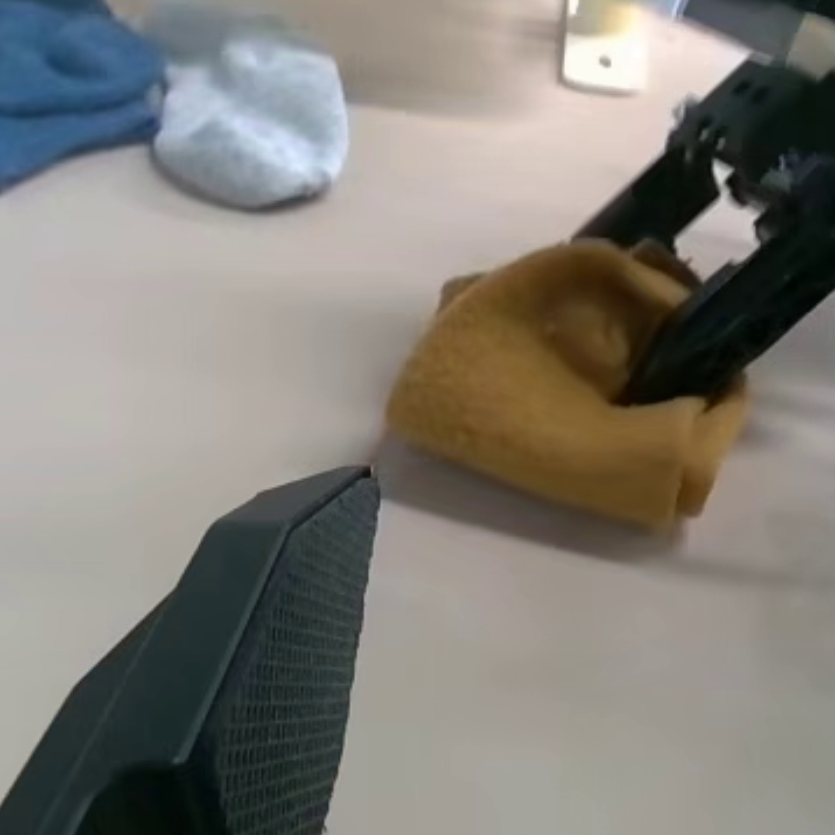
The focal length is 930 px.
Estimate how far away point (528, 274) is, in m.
0.243
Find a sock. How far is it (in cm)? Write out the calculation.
Pixel: (253, 134)
Opposite edges: (164, 108), (341, 91)
Span in pixels = sqrt((341 - 164)^2 + (108 - 91)^2) = 178 px
Real span ≈ 6.9 cm
Depth = focal length * real span / span in pixels = 930 * 6.9 / 178 = 36.1 cm
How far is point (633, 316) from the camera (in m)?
0.254
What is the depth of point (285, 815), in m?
0.072
